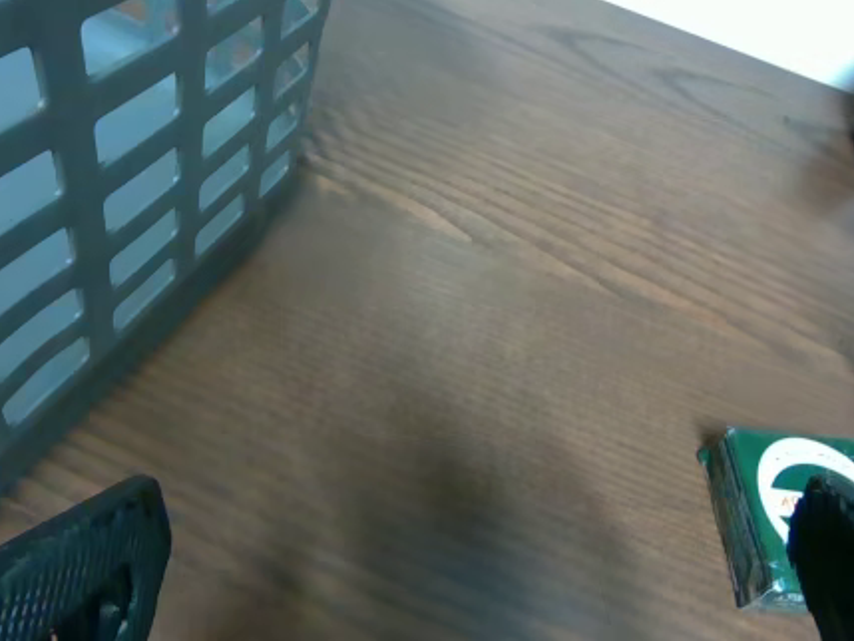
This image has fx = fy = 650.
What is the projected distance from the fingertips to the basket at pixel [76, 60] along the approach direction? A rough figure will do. 5 cm.
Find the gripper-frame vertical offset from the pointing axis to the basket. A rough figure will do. 6 cm up.
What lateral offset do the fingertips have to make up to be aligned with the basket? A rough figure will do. 7 cm left.
